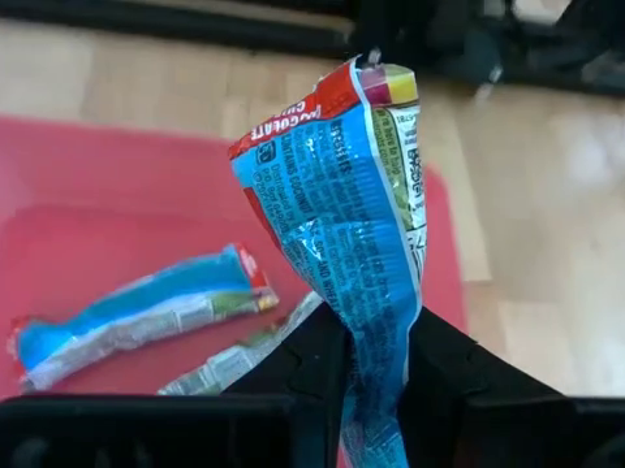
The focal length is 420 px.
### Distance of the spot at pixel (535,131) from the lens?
approx. 0.379 metres

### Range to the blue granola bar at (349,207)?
approx. 0.076 metres

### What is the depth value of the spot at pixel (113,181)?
approx. 0.242 metres

